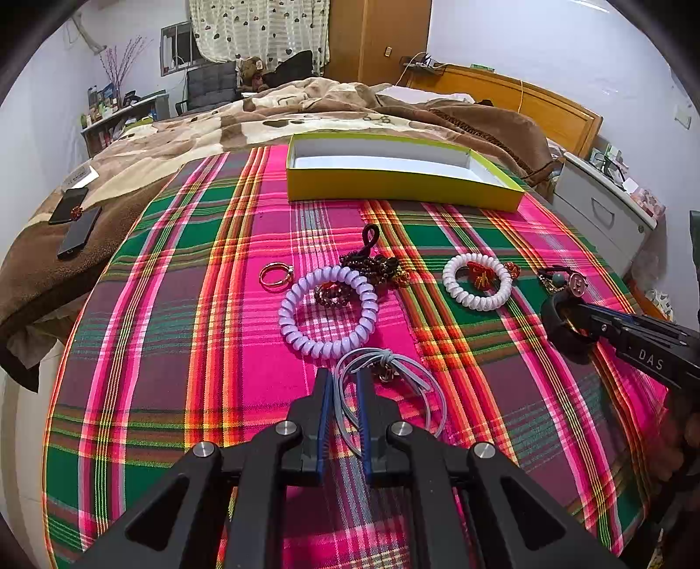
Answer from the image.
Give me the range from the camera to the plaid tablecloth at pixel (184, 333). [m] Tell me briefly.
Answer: The plaid tablecloth at pixel (184, 333) lies at roughly 0.138 meters from the camera.
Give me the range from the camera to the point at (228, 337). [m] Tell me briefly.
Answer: The point at (228, 337) lies at roughly 0.140 meters from the camera.
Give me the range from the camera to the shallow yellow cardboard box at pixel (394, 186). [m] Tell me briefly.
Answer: The shallow yellow cardboard box at pixel (394, 186) lies at roughly 0.245 meters from the camera.
